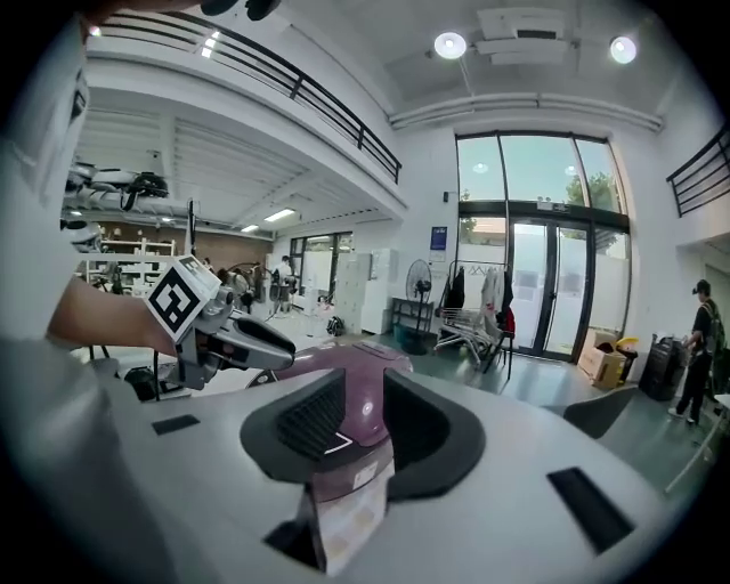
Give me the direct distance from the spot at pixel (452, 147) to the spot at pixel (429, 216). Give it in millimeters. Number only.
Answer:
1595
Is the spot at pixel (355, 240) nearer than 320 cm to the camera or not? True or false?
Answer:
False.
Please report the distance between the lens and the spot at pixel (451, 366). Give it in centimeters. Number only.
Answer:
207.9
